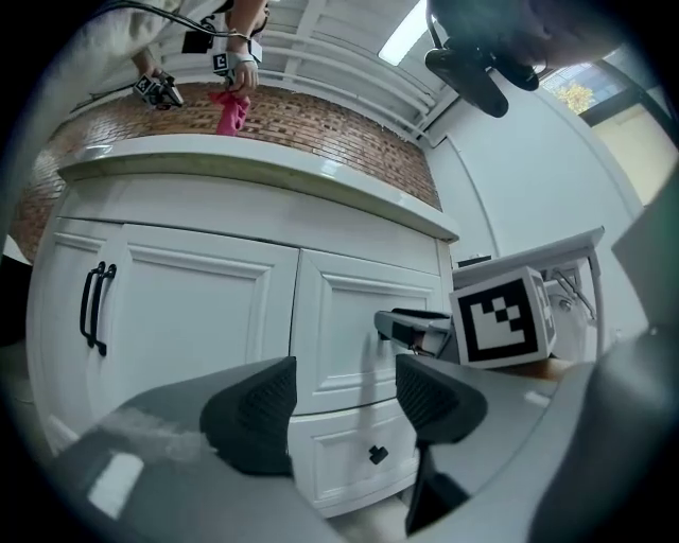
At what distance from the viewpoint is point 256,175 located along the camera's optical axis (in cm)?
19.6

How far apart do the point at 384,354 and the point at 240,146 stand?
1.204ft

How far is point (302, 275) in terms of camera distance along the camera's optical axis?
0.20 m

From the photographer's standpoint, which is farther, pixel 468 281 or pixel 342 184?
pixel 468 281

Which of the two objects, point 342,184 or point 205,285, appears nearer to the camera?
point 205,285

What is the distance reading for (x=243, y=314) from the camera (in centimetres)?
16.7

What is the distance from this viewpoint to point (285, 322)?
0.18m

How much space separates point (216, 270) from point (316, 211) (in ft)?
0.52

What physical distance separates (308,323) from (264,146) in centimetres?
25.7

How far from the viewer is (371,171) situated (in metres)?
1.03

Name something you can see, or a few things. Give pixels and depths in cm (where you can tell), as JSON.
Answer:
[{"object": "white cabinet", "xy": [192, 309]}, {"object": "panel", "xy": [366, 302], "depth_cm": 22.3}, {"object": "drawer", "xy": [330, 461]}]

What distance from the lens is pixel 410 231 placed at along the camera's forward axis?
307 mm

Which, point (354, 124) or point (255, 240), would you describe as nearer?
point (255, 240)

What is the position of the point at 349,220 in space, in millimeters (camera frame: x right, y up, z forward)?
(13, 86, 254)

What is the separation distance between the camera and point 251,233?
188 mm

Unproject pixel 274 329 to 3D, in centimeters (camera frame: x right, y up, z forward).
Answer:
(-7.9, -6.6, 17.4)

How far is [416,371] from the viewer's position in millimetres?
70

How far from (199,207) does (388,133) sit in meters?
1.96
